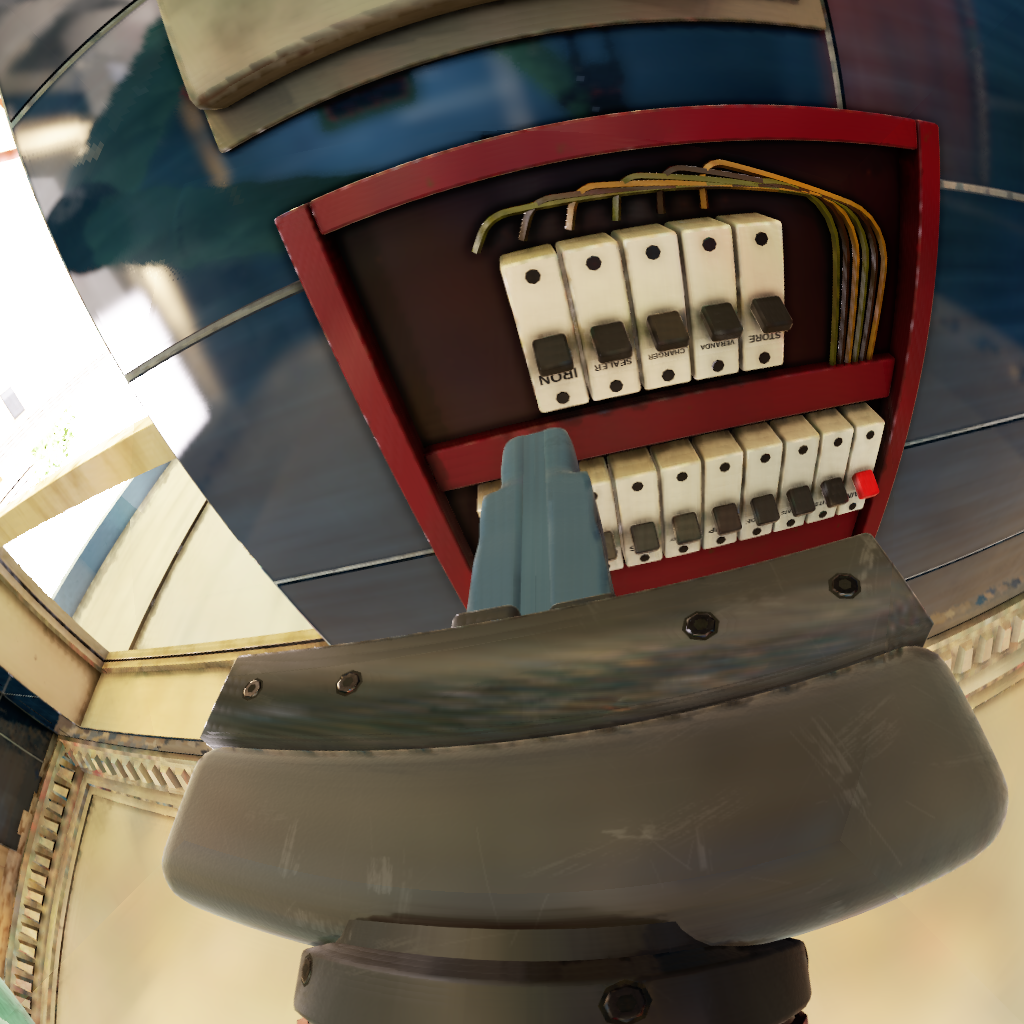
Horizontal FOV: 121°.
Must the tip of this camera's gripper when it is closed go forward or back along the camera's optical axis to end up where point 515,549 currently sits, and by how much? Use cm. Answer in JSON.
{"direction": "back", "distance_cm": 5.0}

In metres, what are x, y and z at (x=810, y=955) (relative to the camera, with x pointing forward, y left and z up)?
(0.351, -0.385, -0.572)

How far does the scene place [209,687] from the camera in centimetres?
71.9

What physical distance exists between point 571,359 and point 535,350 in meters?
0.017

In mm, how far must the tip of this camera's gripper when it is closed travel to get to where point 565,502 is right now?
44

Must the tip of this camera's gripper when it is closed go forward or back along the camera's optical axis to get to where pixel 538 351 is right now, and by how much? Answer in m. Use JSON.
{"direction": "forward", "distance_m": 0.056}

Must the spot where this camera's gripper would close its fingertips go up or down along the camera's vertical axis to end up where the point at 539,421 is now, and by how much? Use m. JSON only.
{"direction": "up", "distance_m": 0.034}

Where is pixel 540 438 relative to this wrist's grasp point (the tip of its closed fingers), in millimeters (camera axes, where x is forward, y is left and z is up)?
(-10, 1, 5)

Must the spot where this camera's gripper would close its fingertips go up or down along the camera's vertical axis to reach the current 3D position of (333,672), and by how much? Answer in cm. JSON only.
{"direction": "down", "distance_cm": 4.2}

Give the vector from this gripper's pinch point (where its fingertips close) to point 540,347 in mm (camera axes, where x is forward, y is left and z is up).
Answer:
(56, -3, 57)

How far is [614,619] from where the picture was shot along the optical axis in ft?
0.205

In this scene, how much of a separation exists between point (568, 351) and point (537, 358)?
14 millimetres

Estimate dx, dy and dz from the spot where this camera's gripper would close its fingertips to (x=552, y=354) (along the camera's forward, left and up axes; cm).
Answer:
(5.4, -0.8, 5.3)

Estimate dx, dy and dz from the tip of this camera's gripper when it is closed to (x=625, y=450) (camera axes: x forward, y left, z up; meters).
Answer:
(0.133, -0.058, 0.020)

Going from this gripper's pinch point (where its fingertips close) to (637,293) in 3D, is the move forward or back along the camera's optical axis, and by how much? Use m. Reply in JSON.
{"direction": "forward", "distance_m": 0.046}

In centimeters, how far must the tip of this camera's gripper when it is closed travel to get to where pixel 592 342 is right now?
8.8

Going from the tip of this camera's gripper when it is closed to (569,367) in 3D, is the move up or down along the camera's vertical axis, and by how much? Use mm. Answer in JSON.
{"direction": "up", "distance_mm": 47}

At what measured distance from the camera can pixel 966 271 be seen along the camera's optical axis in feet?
0.629

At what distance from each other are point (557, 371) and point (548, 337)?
0.017 metres

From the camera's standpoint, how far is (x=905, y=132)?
131 millimetres
